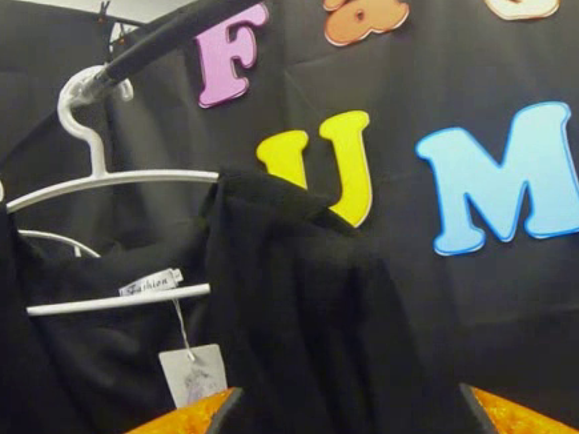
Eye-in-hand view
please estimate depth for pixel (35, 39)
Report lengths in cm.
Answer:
120.8 centimeters or so.
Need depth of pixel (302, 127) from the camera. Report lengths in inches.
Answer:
Approximately 41.0 inches.
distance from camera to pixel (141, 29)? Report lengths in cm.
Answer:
127.7 centimeters.
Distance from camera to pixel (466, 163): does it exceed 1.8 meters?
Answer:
No
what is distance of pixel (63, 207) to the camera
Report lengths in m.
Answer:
Around 1.190 meters.
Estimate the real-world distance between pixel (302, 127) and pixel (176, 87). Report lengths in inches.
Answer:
Best guess: 17.7 inches.
